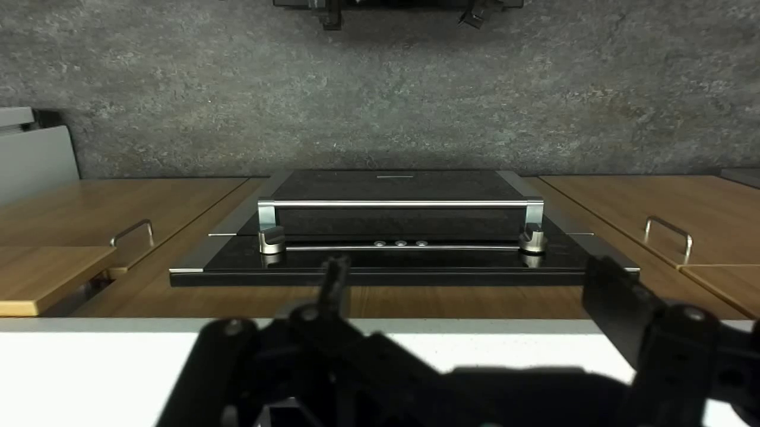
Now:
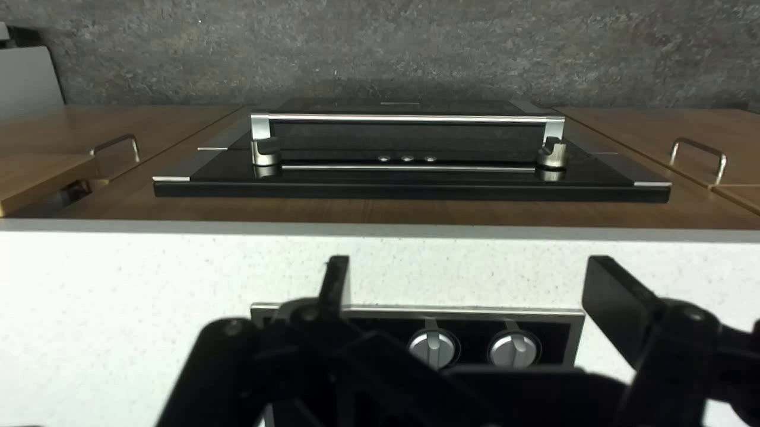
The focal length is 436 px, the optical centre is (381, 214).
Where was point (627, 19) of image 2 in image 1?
[603, 94]
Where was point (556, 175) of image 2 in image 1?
[536, 260]
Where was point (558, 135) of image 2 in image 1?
[537, 219]
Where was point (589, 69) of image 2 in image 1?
[571, 138]
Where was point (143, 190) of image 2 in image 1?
[159, 278]
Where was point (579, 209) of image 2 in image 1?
[557, 294]
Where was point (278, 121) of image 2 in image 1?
[282, 208]
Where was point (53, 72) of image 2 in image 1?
[70, 148]
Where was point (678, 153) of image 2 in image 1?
[651, 230]
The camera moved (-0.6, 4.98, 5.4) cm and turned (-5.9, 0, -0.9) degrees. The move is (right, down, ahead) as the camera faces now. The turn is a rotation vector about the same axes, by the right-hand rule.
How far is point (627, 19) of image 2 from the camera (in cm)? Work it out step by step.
Match in image 1: (603, 94)
Lens distortion: small
Without the rotation = (603, 94) rotated by (5.9, 0, 0.9) degrees = (613, 48)
Parallax in y = 48 - 19 = 29 px
Pixels from centre = 48 - 214 = -166 px
Depth = (focal length * move down - pixels from centre * move ahead) / parallax = (436 * 4.98 - (-166) * 5.4) / 29 = (2171.28 - (-896.4)) / 29 = 3067.68 / 29 = 105.8 cm
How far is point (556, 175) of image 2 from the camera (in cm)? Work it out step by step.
Match in image 1: (536, 260)
Lens distortion: small
Without the rotation = (536, 260) rotated by (5.9, 0, 0.9) degrees = (535, 217)
Parallax in y = 217 - 175 = 42 px
Pixels from centre = 217 - 214 = 3 px
Depth = (focal length * move down - pixels from centre * move ahead) / parallax = (436 * 4.98 - 3 * 5.4) / 42 = (2171.28 - 16.2) / 42 = 2155.08 / 42 = 51.3 cm
